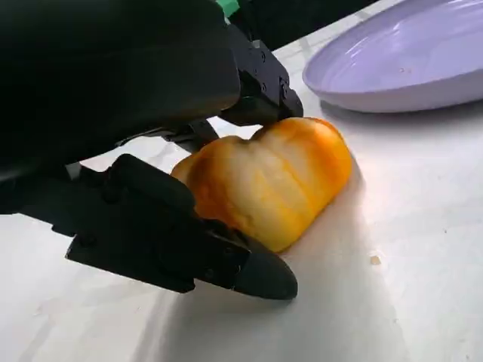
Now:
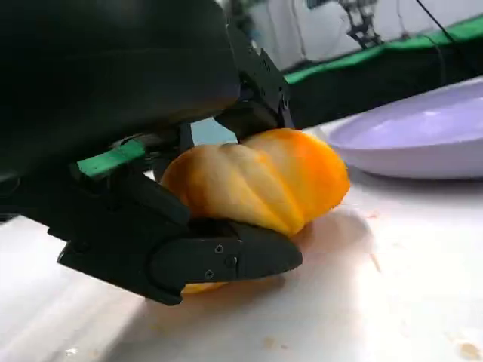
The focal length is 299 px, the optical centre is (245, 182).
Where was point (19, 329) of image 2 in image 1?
[78, 276]
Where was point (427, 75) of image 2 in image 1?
out of view
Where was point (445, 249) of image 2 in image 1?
[374, 186]
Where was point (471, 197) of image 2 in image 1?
[407, 133]
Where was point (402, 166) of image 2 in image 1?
[355, 107]
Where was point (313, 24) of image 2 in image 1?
out of view
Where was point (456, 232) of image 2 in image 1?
[386, 170]
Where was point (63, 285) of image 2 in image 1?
hidden
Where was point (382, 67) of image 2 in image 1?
out of view
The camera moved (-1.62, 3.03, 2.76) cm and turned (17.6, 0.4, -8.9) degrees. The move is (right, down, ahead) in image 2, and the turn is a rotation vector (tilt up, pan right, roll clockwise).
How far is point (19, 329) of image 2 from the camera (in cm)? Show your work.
In image 1: (78, 276)
Lens distortion: small
Corrected for the turn = (78, 276) rotated by (-17.6, -0.4, 8.9) degrees = (28, 358)
Disparity in y = 358 - 329 = 29 px
Pixels from centre = 358 - 182 = 176 px
Depth = (focal length × move down - pixels from centre × move ahead) / disparity = (299 × 3.03 - 176 × 2.76) / 29 = (905.97 - 485.76) / 29 = 420.21 / 29 = 14.5 cm
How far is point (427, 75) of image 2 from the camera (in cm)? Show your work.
In image 1: out of view, so can't triangulate
Estimated depth ≈ 71.3 cm
